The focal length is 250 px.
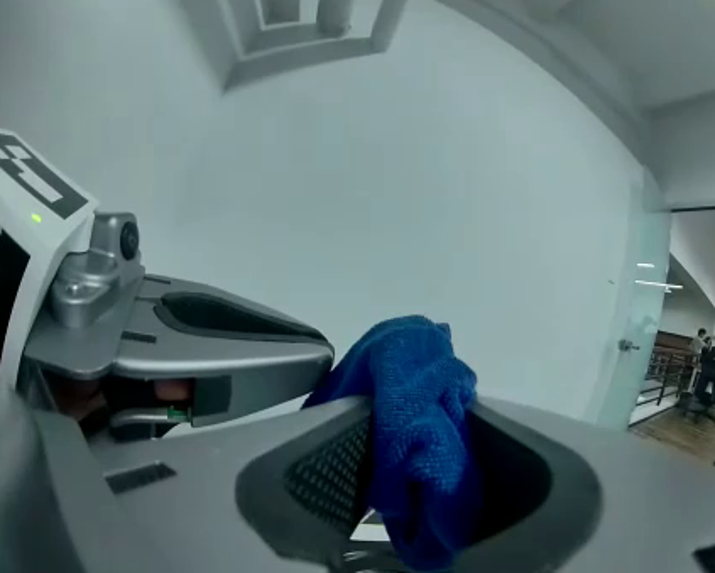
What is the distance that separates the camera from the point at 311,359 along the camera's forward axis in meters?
0.135

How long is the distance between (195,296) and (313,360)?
78 millimetres

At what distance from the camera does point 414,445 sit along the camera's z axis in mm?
81

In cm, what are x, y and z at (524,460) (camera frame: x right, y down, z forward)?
(4.8, 5.6, 5.9)

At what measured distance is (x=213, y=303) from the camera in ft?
0.490

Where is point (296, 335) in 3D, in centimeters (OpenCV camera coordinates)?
(-3.7, 2.9, 15.5)

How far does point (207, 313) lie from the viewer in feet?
0.485

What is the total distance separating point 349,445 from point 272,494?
4.0 centimetres

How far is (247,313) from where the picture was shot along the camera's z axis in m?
0.155

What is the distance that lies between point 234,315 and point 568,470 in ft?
0.557

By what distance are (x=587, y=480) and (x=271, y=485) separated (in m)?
0.078

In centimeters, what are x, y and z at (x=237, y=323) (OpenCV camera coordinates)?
(-7.2, 2.2, 15.3)

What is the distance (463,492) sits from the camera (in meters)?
0.075

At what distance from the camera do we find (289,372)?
12.4 centimetres

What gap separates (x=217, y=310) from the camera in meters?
0.150

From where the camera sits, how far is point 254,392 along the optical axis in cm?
11.1

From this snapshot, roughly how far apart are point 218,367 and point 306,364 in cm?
4.5
